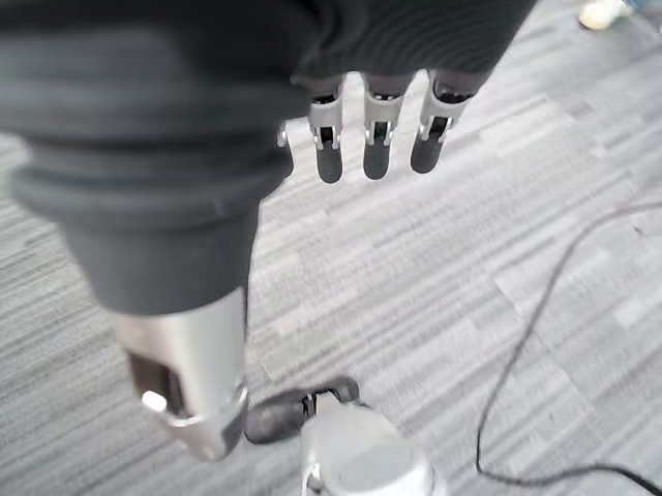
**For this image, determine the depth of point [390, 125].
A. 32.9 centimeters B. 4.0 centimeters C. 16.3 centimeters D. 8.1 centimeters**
C

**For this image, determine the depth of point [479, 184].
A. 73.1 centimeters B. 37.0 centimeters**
A

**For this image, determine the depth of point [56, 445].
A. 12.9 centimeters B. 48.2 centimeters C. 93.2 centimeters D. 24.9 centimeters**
B

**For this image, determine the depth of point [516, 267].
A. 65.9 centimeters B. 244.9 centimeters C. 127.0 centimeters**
A

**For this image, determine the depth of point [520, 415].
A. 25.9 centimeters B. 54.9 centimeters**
B

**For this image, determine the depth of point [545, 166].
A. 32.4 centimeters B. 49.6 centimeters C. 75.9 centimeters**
C

